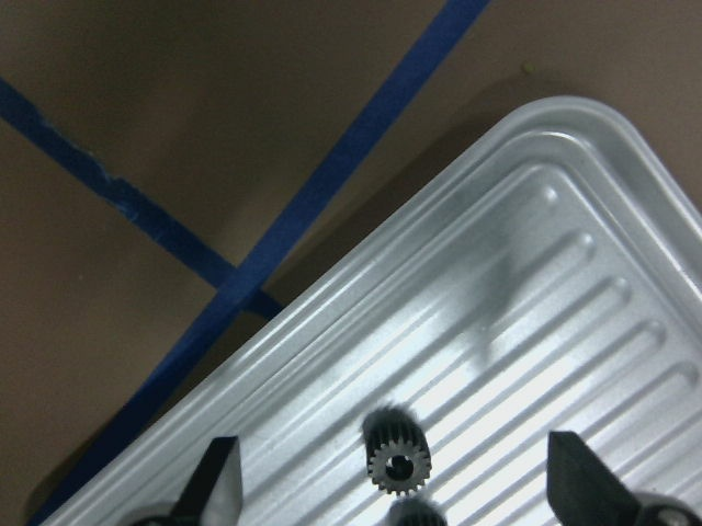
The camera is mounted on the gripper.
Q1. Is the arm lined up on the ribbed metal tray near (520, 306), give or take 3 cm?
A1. nope

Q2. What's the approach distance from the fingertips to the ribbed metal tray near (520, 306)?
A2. Roughly 0.6 in.

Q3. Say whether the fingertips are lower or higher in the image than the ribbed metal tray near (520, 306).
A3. Lower.

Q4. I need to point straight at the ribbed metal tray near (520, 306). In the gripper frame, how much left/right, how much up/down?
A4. Right by 1.7 in, then up by 1.6 in.

